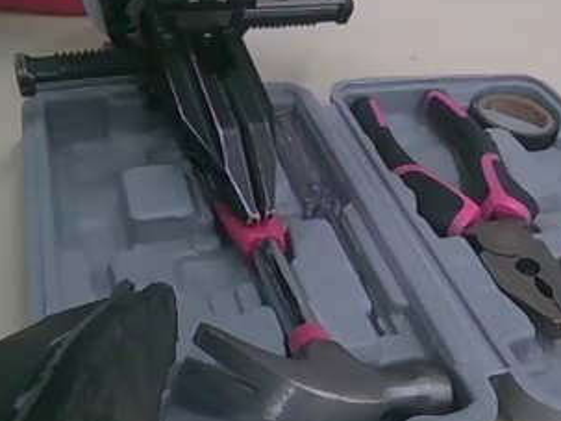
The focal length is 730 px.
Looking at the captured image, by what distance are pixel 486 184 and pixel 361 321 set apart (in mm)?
96

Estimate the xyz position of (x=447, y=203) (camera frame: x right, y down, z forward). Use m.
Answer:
(0.063, -0.003, 0.272)

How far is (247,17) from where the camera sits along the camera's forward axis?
10.62 inches

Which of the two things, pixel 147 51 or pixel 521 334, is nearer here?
pixel 521 334

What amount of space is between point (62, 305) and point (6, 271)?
0.143ft

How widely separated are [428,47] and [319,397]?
280 millimetres

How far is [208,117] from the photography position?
0.26 m

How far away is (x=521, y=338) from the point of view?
22.3cm

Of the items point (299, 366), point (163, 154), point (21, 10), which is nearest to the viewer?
point (299, 366)

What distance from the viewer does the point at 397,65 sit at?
0.40 m

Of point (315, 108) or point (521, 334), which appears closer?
point (521, 334)

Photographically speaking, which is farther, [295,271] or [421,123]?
[421,123]

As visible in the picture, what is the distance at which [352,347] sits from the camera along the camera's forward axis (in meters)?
0.21

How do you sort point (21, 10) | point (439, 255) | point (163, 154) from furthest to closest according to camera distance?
point (21, 10), point (163, 154), point (439, 255)

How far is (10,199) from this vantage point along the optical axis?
27.6 centimetres

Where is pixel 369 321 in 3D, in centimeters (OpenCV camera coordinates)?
(2.8, 3.5, 22.8)

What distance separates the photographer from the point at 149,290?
9.3 cm

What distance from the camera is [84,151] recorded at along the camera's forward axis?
0.948 ft

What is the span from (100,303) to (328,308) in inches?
5.85

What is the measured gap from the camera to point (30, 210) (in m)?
0.25

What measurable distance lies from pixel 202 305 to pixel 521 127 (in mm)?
196

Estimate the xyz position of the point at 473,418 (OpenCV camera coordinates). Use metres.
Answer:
(0.052, 0.057, 0.192)
